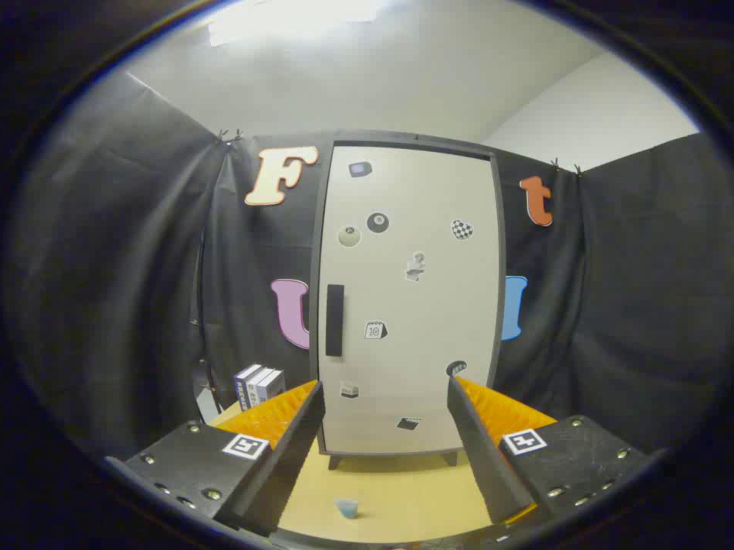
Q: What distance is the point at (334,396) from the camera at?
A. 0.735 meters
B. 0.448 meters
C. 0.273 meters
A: B
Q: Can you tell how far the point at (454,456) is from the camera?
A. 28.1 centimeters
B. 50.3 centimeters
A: B
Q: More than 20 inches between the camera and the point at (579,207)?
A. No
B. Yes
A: B
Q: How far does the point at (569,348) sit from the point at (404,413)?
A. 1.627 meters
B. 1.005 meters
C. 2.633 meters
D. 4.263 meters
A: B
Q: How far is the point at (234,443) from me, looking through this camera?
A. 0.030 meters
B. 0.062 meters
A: B
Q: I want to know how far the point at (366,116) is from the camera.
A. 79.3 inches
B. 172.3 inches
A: A
